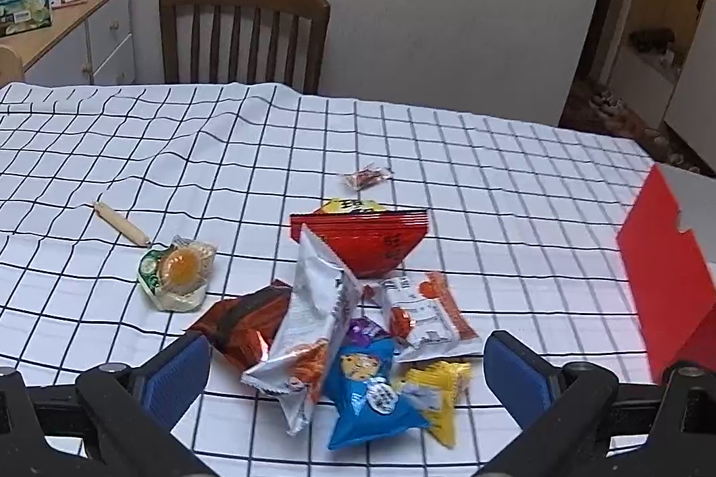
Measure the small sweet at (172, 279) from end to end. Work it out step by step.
Real size ≈ 5.8 cm
Opposite edges: (167, 310), (181, 238)
Apparent size = √((181 - 167)² + (310 - 238)²) = 73 px
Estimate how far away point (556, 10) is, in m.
1.24
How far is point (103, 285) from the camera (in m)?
0.38
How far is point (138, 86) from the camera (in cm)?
65.4
